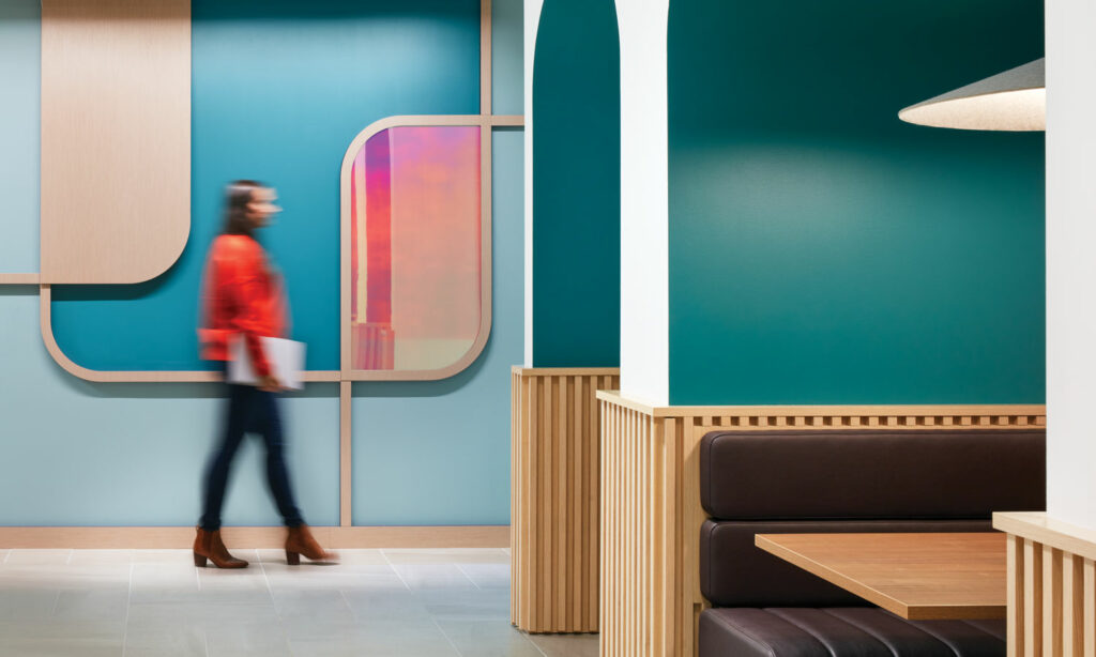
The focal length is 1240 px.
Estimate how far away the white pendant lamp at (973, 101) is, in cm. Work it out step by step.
Edges: (897, 113), (1045, 112)
Actual size ≈ 31.5 cm
Size in pixels = √((1045 − 897)² + (113 − 112)²) = 148 px
Distance = focal length × actual size / size in pixels = 1240 × 31.5 / 148 = 263.9 cm
